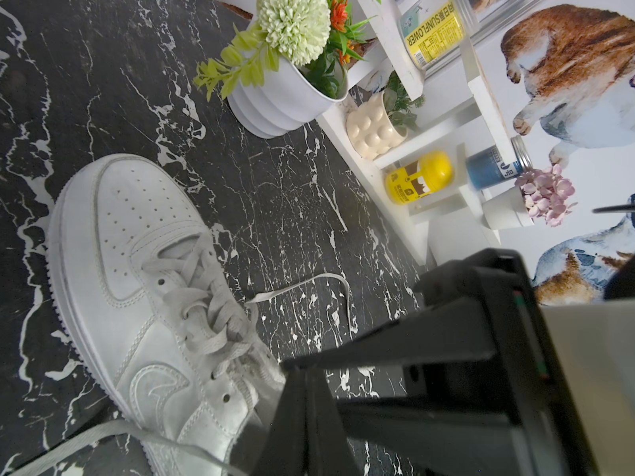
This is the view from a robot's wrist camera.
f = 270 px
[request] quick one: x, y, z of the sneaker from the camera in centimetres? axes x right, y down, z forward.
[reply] [-8.1, 6.6, 15.9]
